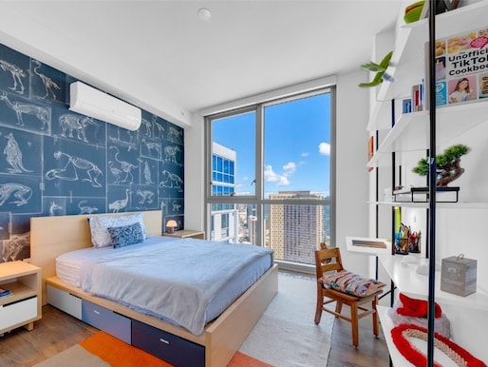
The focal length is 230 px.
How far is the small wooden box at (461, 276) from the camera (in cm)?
89.7
